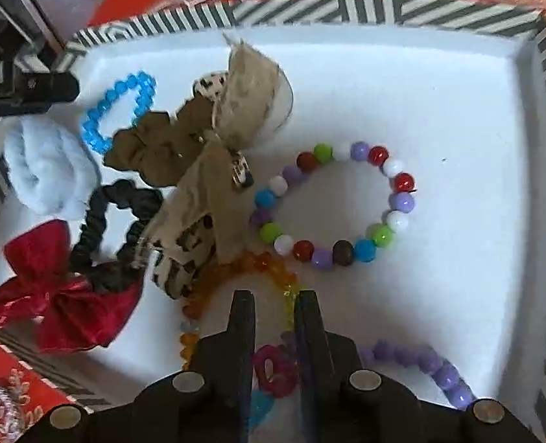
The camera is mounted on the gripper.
Prompt: Which of the spot at (56, 137) and the spot at (93, 115) is at the greater distance from the camera?
Response: The spot at (93, 115).

Prompt: How far into the scene is the spot at (71, 235), counting from the camera?
Response: Roughly 22.7cm.

Prompt: Tell which is farther away: the spot at (37, 246) or the spot at (161, 328).
Response: The spot at (37, 246).

Prompt: What's the camera's distance to the spot at (225, 442)?
Response: Roughly 6.3cm.

